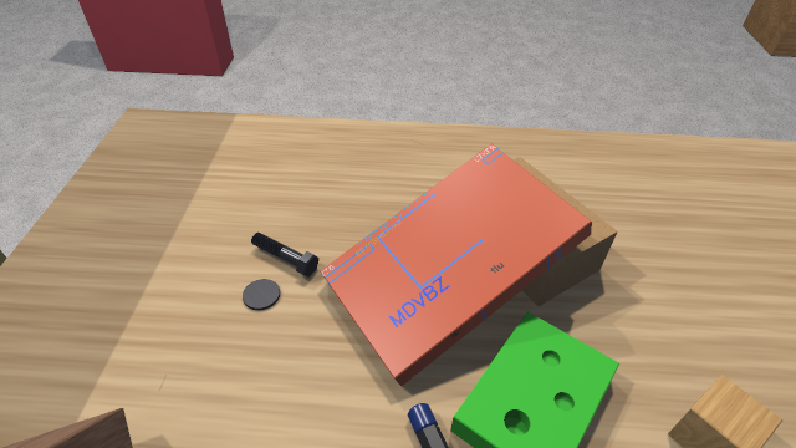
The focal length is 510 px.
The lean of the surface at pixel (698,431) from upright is 0 degrees.
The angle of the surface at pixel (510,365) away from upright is 90 degrees.
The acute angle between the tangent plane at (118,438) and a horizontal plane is 90 degrees.
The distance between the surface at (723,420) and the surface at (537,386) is 7 cm.
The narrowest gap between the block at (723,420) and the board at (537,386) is 3 cm.
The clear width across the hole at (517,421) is 1 cm.
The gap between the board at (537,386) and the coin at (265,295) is 11 cm.
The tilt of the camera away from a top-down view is 45 degrees.
